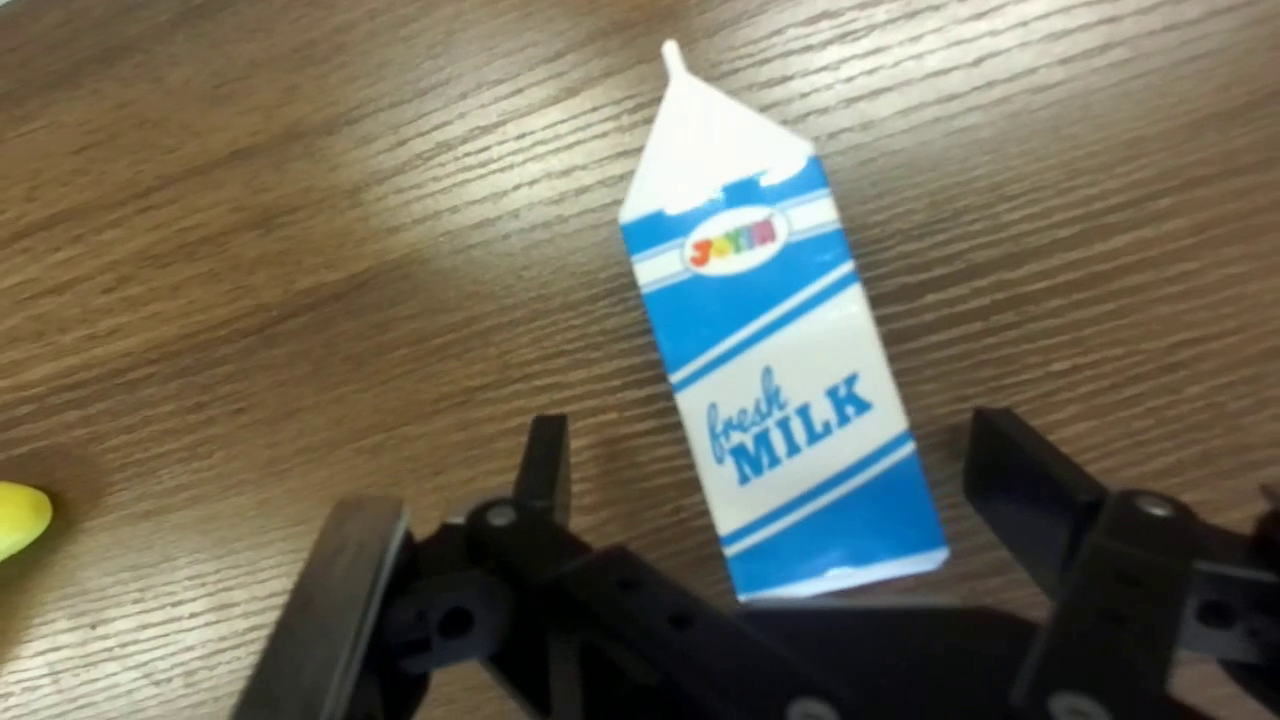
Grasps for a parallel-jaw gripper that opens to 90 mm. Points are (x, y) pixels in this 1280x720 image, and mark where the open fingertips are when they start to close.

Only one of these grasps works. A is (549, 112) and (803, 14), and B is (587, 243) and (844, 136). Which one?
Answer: B

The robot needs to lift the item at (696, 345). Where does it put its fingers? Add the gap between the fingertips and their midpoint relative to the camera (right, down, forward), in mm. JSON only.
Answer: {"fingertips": [[632, 373], [896, 287]], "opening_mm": 63, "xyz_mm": [27, -7, 169]}

